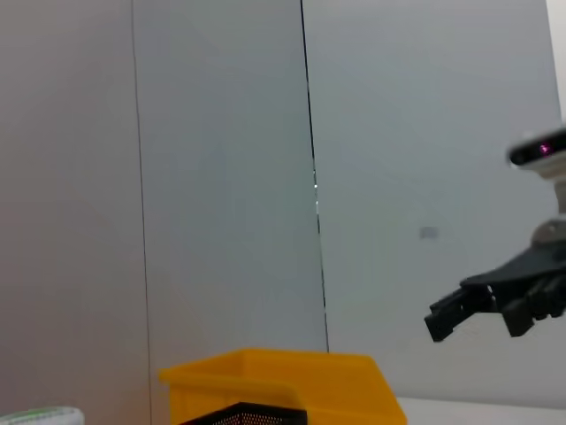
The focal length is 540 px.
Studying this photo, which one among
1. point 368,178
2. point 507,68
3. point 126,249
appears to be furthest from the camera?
point 368,178

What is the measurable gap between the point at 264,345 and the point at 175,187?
0.285 meters

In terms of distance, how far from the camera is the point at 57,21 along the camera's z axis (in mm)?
593

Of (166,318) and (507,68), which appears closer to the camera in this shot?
(166,318)

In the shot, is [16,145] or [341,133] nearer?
[16,145]

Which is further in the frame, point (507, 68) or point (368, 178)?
point (368, 178)

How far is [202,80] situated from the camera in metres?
0.777

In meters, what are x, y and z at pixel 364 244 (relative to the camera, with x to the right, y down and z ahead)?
(0.152, 0.052, 0.931)

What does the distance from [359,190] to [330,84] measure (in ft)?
0.674

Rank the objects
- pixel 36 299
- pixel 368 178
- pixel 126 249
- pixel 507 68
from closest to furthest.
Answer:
pixel 36 299 → pixel 126 249 → pixel 507 68 → pixel 368 178

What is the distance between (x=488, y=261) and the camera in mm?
825

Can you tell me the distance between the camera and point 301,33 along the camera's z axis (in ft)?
3.337

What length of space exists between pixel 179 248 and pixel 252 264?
0.501ft

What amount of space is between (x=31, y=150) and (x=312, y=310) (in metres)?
0.548

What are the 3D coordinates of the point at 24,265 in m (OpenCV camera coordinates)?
(-0.245, 0.049, 0.527)

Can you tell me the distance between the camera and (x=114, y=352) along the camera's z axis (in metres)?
0.599

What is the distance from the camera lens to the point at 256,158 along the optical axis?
859 millimetres

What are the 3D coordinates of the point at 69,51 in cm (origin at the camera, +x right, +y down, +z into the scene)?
(-22.9, -18.0, 60.1)

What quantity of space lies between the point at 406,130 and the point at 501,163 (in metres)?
0.161

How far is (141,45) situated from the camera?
689 millimetres

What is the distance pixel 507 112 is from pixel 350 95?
263mm

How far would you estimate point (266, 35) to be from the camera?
923 millimetres

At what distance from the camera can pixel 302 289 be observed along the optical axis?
0.918 meters
